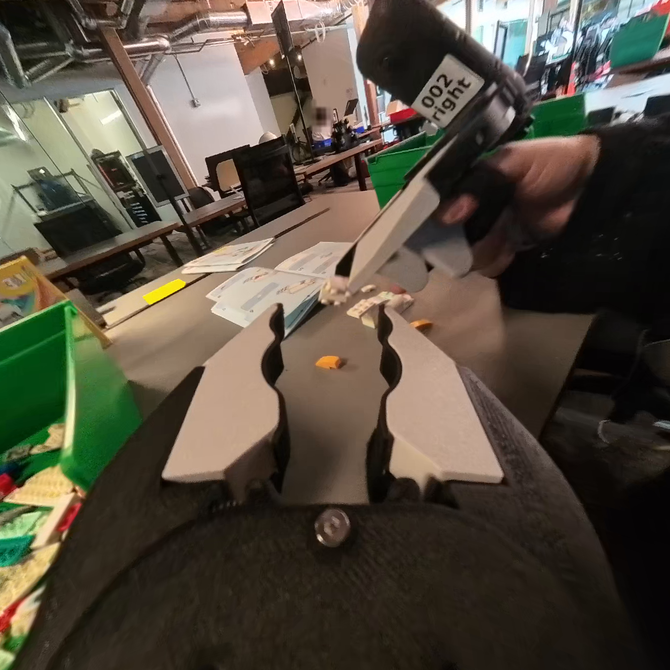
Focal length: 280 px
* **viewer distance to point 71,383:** 6 inches.
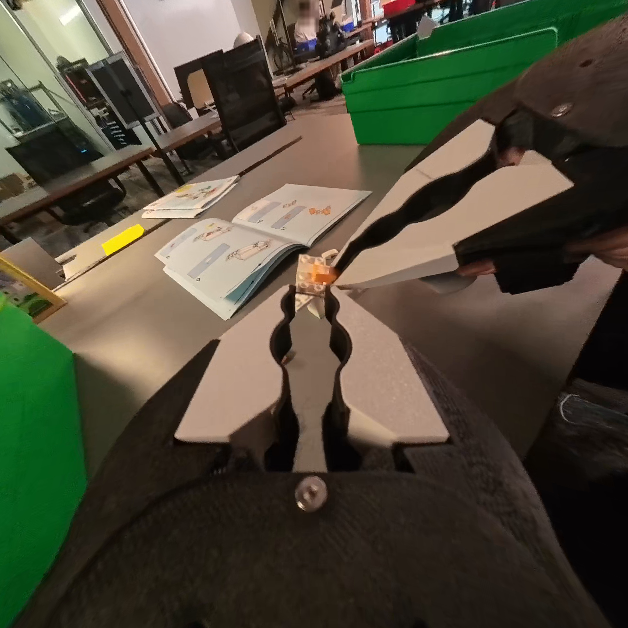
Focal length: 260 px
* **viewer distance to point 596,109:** 4 inches.
